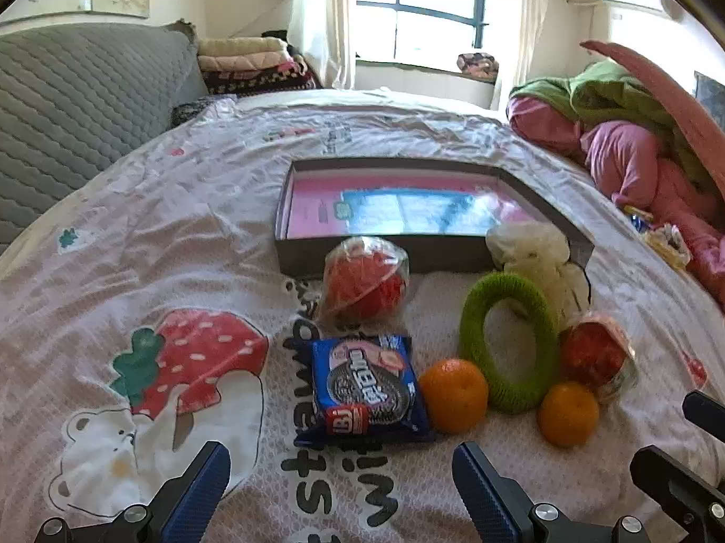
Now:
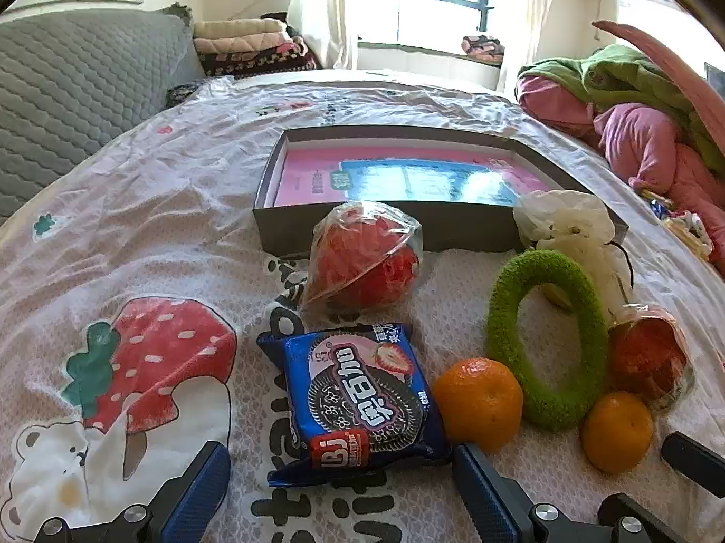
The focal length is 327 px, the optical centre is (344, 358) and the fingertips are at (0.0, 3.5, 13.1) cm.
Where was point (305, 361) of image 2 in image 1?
[326, 357]
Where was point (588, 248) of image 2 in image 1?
[544, 269]
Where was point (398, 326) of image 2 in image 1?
[397, 336]
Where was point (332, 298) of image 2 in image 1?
[340, 312]
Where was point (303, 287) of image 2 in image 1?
[317, 303]
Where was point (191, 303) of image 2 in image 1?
[227, 314]
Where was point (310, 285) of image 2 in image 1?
[323, 303]
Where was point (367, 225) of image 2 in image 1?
[367, 258]
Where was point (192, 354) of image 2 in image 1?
[231, 353]
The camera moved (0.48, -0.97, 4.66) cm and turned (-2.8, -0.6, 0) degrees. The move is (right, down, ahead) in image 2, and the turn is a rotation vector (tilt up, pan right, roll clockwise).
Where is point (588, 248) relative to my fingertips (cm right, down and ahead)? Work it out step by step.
Match in image 1: (544, 269)
Lens distortion: too large to triangulate
Depth ~ 12.7 cm
Right of the camera ~ 12.7 cm
Down from the camera ~ -5.7 cm
Offset = (right, down, depth) - fingertips = (12.7, -5.7, 12.7) - (0.0, 3.5, 13.1) = (12.7, -9.2, -0.4) cm
Between the fingers? no
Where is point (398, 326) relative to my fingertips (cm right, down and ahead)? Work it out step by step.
Match in image 1: (397, 336)
Lens distortion: small
Without the rotation = (397, 336) rotated by (2.8, 0.6, 0) degrees = (401, 320)
Parallax in y = 320 - 326 = -6 px, too small to triangulate
Depth ~ 13.5 cm
Right of the camera = (x - centre x) * depth / focal length = (398 - 344) * 13.5 / 327 = 2.2 cm
Down from the camera = (y - centre y) * depth / focal length = (326 - 358) * 13.5 / 327 = -1.3 cm
Offset = (right, down, depth) - fingertips = (2.2, -1.3, 13.5) - (0.0, 3.5, 13.1) = (2.2, -4.8, 0.4) cm
Between the fingers? no
